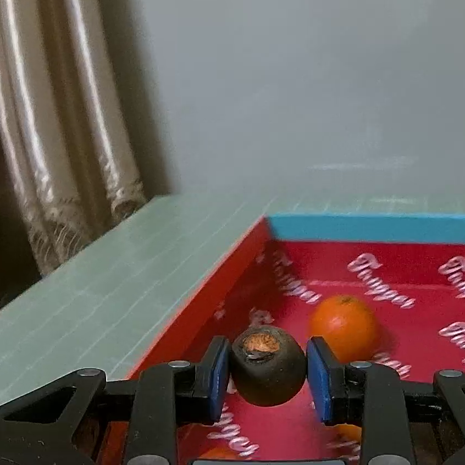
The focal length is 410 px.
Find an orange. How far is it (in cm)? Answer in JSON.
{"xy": [344, 327], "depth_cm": 21.6}
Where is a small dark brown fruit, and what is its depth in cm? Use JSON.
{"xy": [268, 371], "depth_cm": 12.9}
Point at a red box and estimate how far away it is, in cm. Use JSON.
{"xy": [391, 228], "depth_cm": 27.9}
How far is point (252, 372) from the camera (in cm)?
12.9
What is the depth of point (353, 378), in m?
0.103
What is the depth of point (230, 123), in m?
0.574
